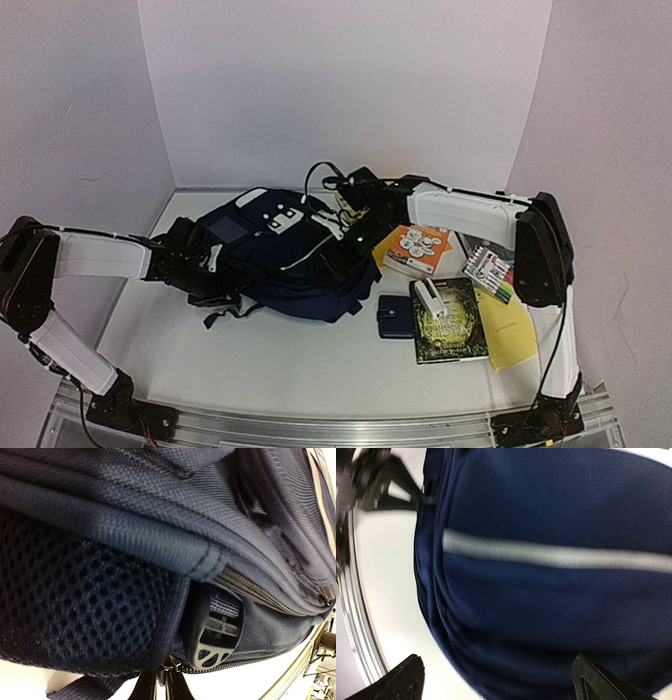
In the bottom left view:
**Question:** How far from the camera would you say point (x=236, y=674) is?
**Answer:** 203 mm

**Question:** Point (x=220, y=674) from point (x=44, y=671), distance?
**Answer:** 189 mm

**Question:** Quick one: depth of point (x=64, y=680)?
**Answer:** 105 mm

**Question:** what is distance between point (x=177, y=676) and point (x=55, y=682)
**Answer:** 104 mm

